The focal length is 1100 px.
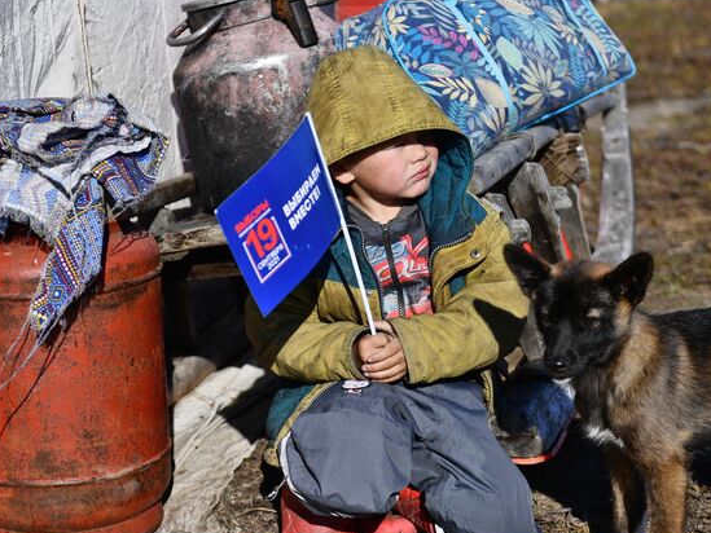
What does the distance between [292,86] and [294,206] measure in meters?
1.32

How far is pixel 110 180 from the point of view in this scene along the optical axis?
366cm

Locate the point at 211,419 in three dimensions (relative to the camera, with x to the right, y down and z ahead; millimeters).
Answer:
(-666, 711, 5103)

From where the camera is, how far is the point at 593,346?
3.47 meters

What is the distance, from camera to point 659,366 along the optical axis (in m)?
3.66

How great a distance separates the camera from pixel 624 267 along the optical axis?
329cm

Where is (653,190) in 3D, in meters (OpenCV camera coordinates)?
(2.58, -0.66, 9.49)

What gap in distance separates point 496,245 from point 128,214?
130 centimetres

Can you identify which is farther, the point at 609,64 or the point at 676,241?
the point at 676,241

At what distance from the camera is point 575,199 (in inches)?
240

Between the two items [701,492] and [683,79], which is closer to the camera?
[701,492]

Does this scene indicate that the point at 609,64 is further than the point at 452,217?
Yes

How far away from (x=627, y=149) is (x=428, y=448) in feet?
11.7

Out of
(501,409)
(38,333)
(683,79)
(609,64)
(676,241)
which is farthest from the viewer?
(683,79)

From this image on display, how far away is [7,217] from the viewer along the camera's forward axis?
3.57 m

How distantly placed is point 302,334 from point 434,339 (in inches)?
18.4

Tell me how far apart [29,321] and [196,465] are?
53.4 inches

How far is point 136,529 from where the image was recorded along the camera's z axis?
156 inches

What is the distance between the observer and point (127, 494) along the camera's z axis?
3886 mm

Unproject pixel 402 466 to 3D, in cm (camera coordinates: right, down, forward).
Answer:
(15, 66, 363)

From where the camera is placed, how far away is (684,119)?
13.0 meters

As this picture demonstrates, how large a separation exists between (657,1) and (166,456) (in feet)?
95.9

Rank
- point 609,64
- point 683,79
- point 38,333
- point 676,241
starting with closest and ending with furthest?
point 38,333, point 609,64, point 676,241, point 683,79
